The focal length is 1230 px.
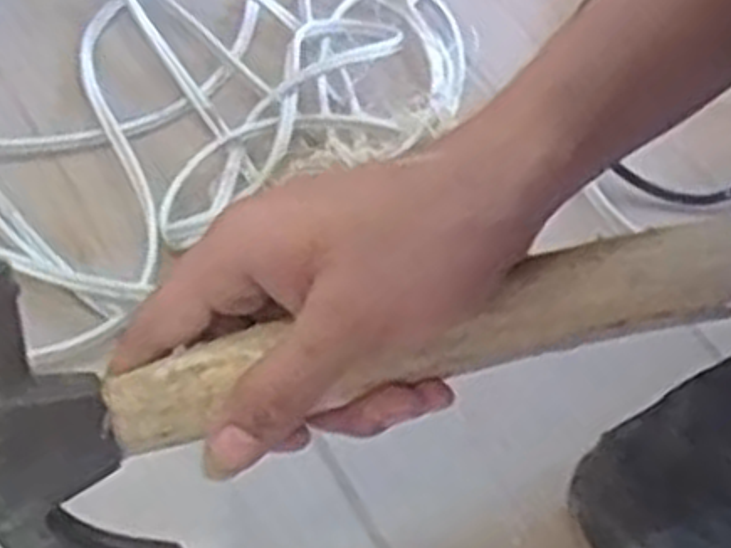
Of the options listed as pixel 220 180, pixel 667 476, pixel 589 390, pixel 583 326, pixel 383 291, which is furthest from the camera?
pixel 220 180

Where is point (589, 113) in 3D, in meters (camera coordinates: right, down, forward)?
(0.073, -0.053, 0.406)

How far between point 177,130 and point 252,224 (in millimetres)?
309

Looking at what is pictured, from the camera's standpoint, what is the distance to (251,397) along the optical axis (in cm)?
39.1

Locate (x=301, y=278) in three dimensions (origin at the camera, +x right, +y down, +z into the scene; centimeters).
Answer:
(-2.0, 0.1, 38.9)

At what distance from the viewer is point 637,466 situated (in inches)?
20.38

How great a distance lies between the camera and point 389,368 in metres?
0.415

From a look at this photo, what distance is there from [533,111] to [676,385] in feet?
0.676

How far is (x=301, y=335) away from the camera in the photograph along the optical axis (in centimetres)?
38.6

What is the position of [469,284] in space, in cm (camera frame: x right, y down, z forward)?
(3.3, 0.4, 39.4)

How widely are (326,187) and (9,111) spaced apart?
35.3 cm

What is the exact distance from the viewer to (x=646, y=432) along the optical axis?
53.6 cm

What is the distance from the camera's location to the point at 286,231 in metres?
0.391

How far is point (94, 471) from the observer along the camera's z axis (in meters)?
0.399

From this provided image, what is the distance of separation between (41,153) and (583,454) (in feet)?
1.064

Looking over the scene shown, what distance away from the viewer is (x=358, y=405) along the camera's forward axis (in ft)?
1.370

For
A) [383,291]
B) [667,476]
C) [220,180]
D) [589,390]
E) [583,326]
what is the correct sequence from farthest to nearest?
[220,180] > [589,390] > [667,476] > [583,326] > [383,291]

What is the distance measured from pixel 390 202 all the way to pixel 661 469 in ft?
0.643

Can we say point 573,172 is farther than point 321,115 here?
No

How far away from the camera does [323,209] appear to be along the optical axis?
39.2cm

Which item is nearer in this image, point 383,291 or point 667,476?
point 383,291

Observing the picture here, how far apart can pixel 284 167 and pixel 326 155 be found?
0.91 inches

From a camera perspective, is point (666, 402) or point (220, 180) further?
point (220, 180)
